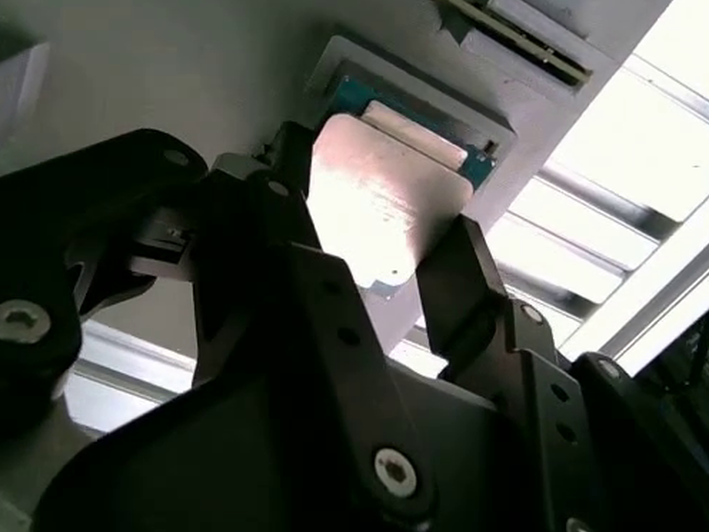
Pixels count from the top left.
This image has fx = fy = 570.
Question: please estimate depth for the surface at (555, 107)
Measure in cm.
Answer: ~16.1 centimetres.

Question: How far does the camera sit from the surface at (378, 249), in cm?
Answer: ~15.9 centimetres.

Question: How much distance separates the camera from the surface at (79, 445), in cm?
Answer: ~6.8 centimetres.

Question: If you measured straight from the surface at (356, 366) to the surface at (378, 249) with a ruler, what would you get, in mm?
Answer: ~83 millimetres.

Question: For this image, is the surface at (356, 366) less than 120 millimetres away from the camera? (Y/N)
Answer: Y.

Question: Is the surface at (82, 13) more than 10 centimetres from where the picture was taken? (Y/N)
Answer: Y.

